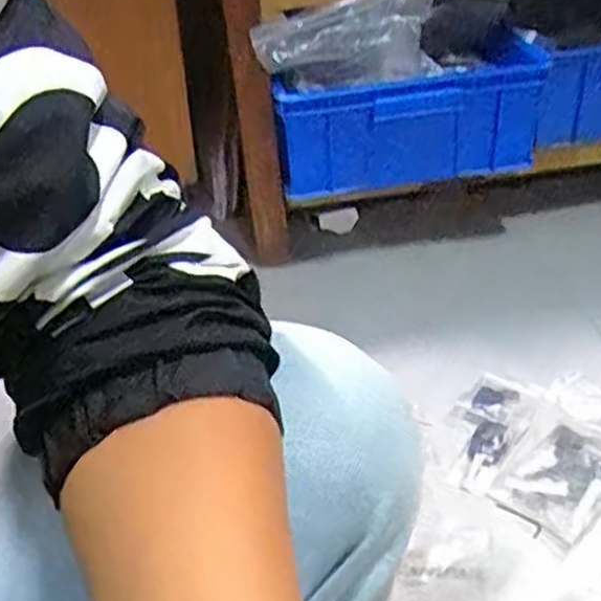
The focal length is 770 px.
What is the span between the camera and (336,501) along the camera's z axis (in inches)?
11.20

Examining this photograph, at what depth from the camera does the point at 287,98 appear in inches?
36.85

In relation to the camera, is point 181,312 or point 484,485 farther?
point 484,485

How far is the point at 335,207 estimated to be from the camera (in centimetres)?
112.1

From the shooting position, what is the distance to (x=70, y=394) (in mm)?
230

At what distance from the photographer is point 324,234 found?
1.171 metres

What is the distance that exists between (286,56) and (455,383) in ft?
1.424

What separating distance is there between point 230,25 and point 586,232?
56.1cm

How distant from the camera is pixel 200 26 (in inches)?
38.20

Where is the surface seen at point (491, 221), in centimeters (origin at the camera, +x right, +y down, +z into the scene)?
(27.8, -11.5, 113.5)

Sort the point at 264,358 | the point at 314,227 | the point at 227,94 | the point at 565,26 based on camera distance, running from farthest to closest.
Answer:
the point at 314,227
the point at 227,94
the point at 565,26
the point at 264,358

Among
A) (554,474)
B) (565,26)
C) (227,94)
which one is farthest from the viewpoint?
(227,94)

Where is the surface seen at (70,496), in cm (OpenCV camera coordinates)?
(-6.7, 5.7, 22.3)

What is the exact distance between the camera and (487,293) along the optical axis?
1.148 meters

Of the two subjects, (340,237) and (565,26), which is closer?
(565,26)

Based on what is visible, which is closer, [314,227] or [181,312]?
[181,312]

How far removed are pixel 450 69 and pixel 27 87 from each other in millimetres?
814

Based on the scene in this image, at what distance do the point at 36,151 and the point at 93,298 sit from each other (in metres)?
0.049

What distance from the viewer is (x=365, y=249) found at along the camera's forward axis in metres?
1.185

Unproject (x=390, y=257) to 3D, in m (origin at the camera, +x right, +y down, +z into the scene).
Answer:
(0.136, -0.066, 1.183)

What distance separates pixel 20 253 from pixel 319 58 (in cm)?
72.5

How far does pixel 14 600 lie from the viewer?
0.936 ft

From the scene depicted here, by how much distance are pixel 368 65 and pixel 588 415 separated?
467mm
